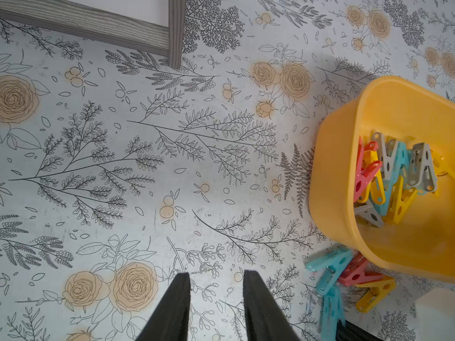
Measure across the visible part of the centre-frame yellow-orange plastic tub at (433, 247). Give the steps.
Actual span ≈ 16.7 cm
Edges: (390, 269), (426, 90)
Span in the image = sqrt((426 - 390)^2 + (269 - 90)^2) = 183 px
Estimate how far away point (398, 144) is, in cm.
24.4
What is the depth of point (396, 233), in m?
0.24
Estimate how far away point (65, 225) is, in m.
0.16
